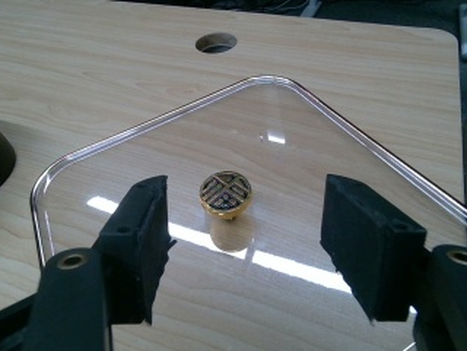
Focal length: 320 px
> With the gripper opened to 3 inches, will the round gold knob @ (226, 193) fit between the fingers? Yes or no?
yes
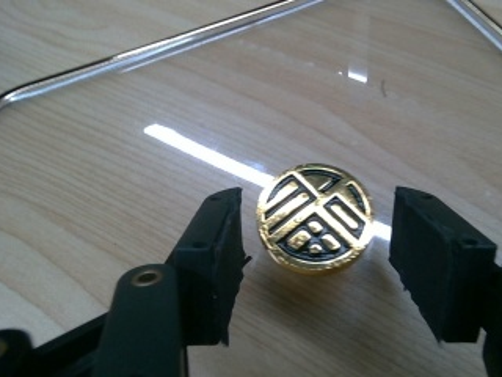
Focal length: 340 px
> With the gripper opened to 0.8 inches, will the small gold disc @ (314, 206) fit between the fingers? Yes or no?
no
